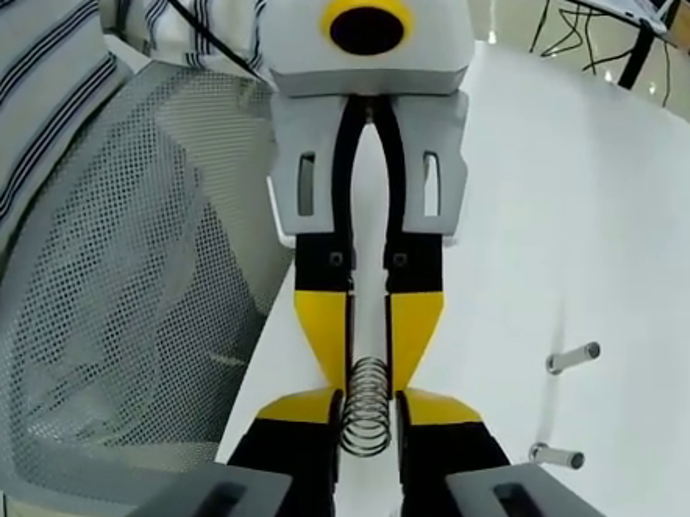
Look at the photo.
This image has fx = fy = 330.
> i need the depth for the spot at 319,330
Around 0.125 m
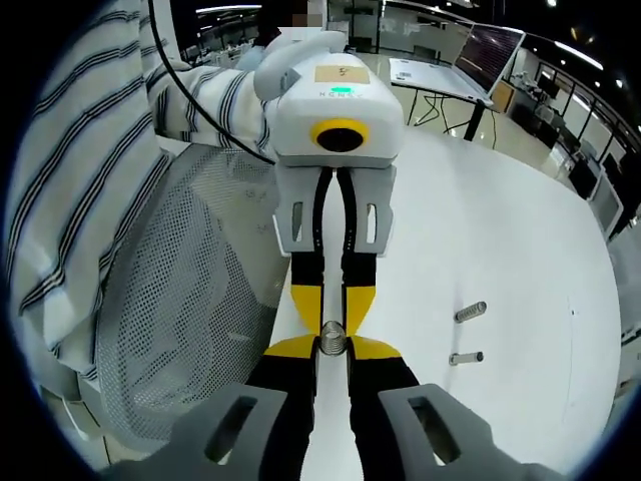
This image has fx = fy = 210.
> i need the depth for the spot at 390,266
Around 0.279 m
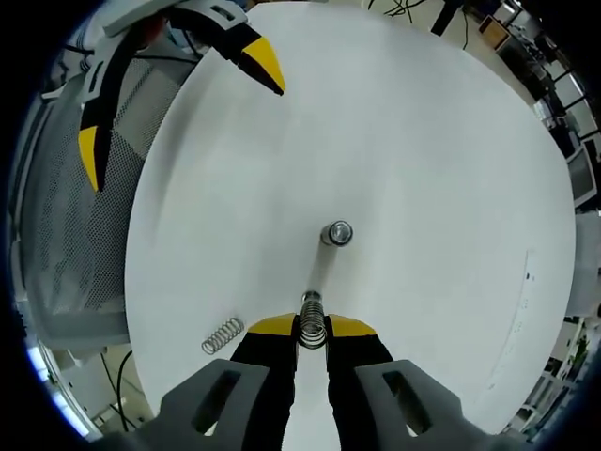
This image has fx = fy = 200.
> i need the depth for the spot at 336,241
Around 0.110 m
